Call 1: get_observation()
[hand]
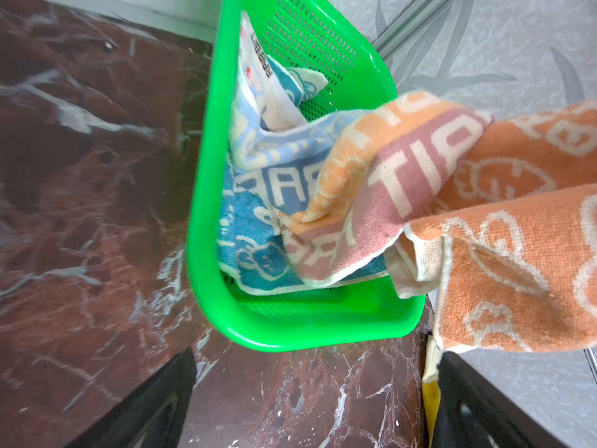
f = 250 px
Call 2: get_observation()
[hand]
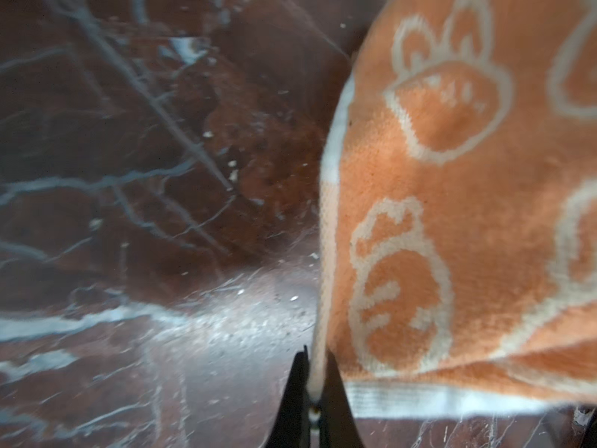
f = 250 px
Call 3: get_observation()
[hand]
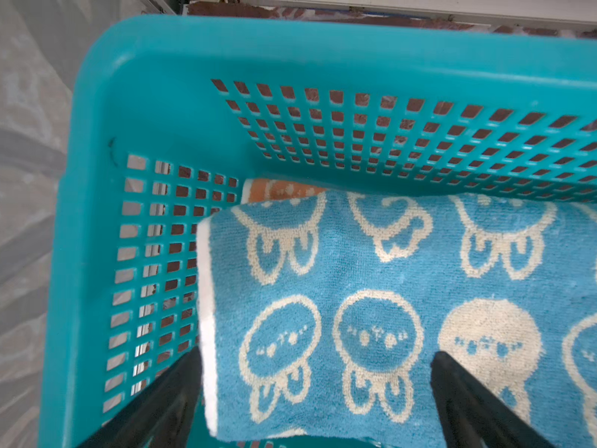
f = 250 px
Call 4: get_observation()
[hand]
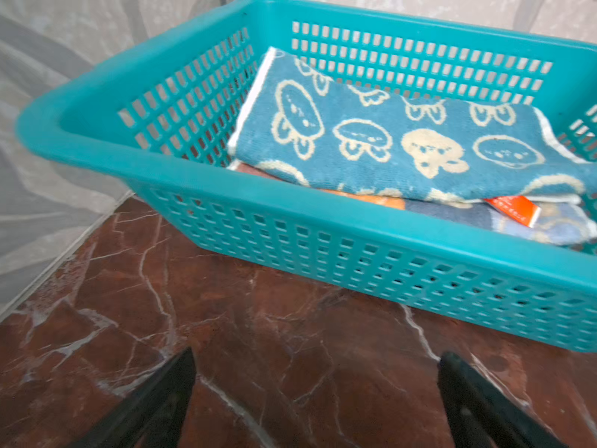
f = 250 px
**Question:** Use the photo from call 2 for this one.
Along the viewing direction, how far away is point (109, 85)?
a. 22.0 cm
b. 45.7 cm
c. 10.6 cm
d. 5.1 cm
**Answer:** c

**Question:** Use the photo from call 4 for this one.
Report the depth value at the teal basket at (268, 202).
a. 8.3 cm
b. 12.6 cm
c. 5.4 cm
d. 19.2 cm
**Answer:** a

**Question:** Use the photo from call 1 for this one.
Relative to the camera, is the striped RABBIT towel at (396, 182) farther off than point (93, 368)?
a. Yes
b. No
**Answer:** b

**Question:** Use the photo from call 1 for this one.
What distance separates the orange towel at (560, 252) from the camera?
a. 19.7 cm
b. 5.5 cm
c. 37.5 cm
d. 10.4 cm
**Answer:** d

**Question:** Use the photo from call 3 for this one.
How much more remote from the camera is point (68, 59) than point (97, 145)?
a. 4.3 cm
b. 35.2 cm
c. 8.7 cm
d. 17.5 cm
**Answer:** c

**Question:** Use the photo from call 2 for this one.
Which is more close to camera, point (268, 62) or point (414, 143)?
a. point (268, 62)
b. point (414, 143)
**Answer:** b

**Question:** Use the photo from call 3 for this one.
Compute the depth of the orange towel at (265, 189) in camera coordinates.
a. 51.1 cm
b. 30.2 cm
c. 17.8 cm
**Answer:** c

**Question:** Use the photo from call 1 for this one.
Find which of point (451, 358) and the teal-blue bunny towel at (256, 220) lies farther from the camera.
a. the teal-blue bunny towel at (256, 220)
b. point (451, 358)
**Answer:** a

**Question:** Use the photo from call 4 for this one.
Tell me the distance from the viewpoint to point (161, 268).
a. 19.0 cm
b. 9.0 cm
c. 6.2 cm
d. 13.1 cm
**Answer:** a

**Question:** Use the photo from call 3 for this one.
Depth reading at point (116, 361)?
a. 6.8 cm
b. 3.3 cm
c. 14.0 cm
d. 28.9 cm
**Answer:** c

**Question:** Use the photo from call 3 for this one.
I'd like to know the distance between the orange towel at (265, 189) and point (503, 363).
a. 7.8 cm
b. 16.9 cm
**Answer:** b

